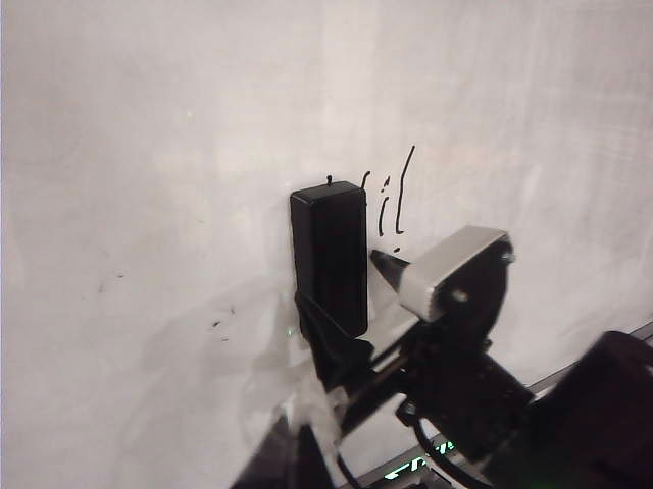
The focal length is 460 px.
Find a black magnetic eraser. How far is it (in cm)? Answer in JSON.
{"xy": [328, 213], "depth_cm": 31.1}
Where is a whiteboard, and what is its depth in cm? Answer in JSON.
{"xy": [166, 124], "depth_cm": 26.7}
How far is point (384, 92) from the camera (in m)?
0.34
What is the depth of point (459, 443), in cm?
26.8
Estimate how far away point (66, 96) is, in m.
0.24
